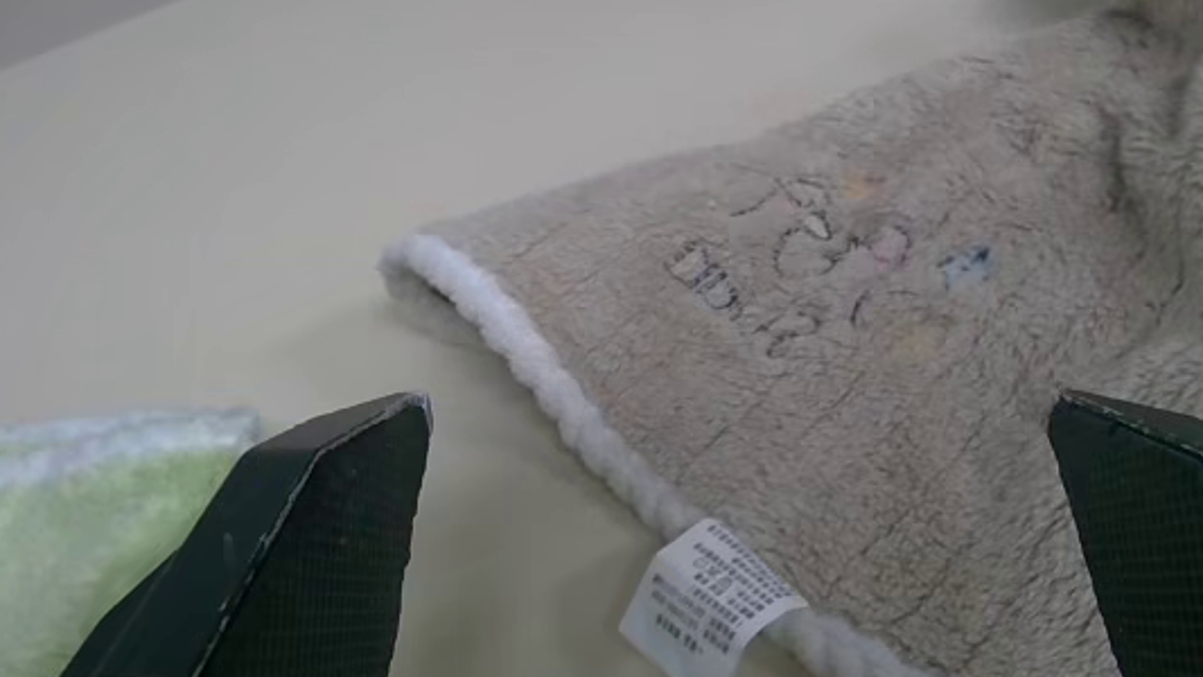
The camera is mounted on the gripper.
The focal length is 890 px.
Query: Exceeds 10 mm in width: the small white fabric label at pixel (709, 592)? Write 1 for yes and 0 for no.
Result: 1
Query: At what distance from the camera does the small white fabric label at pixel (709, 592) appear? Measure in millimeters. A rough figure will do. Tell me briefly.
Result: About 149 mm.
